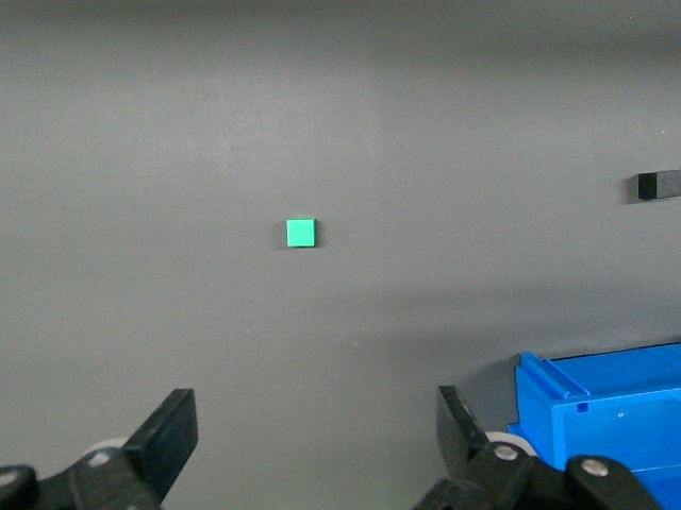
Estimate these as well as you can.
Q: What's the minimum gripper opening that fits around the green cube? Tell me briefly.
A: Probably around 1.5 inches.
